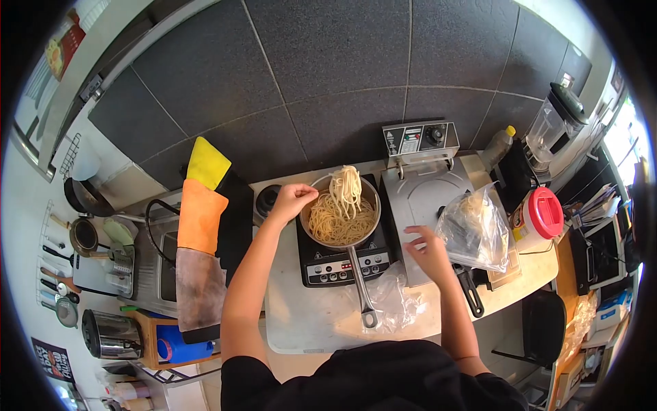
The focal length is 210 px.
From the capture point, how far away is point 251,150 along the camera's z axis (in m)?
0.59

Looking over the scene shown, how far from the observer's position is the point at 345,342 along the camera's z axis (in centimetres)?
52.9

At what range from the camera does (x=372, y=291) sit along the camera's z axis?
534mm

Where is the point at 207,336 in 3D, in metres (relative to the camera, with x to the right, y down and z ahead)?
(-0.262, 0.278, 0.348)

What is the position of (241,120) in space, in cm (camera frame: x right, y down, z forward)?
(-21.7, -22.9, 47.4)

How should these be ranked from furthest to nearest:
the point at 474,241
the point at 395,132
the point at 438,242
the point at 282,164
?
the point at 282,164, the point at 395,132, the point at 474,241, the point at 438,242

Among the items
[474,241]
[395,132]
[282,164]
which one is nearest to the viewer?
[474,241]

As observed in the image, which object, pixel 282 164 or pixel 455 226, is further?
pixel 282 164

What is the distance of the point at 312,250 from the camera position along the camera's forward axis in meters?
0.62

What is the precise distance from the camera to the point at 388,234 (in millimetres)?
593

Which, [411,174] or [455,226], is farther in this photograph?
[411,174]

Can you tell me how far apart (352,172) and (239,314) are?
0.34 metres

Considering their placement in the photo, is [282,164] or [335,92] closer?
[335,92]

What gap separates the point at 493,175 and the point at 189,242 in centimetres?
104.7

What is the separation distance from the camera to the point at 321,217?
0.63 meters

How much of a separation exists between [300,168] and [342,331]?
53.7 centimetres

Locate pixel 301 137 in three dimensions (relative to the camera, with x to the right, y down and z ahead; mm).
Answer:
(-72, -205, 572)

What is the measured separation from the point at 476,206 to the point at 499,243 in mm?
111

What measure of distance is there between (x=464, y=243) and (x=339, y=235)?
1.125 feet

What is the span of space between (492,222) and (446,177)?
0.21 meters

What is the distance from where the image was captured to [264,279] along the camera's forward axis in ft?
1.20

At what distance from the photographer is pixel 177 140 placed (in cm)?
48.1

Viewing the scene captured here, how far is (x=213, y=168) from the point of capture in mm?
467
